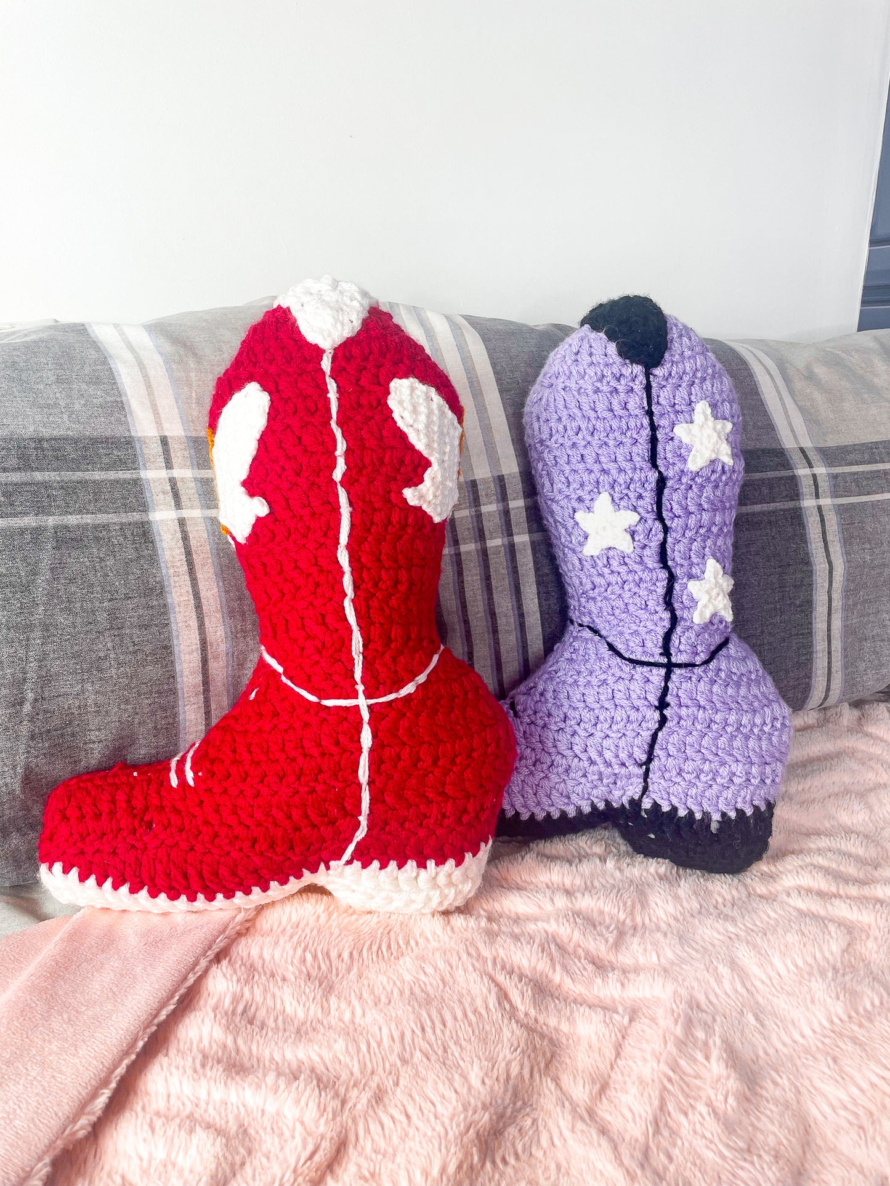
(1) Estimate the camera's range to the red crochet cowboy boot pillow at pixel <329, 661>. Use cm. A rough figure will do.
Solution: 55cm
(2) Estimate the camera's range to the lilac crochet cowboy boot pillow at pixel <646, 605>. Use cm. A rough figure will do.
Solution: 63cm
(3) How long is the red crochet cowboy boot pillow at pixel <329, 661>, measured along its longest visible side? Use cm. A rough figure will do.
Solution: 36cm
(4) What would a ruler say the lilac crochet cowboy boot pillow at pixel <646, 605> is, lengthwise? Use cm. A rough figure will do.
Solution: 39cm
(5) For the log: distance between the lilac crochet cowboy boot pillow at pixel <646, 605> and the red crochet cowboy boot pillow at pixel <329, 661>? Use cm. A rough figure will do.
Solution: 23cm
